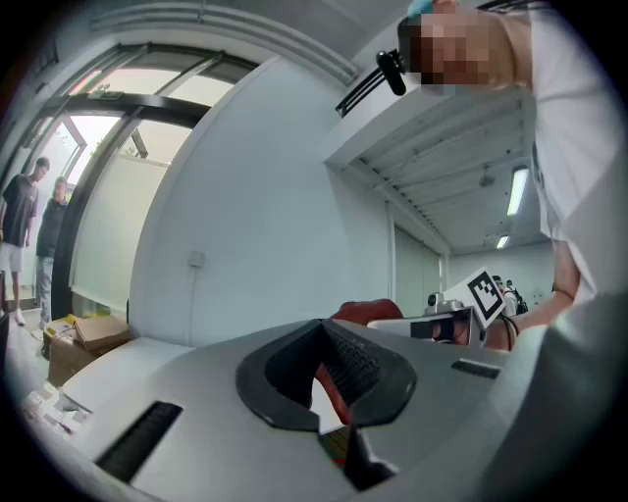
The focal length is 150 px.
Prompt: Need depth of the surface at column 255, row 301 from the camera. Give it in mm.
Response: 862 millimeters

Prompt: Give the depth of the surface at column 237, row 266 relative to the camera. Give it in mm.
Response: 837 millimeters

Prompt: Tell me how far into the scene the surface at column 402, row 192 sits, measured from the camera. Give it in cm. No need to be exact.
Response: 210 centimeters

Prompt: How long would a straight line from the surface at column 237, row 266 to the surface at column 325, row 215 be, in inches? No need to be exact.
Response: 33 inches

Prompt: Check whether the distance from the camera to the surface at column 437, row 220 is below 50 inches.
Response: no

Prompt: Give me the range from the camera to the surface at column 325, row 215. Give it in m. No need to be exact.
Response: 1.29 meters

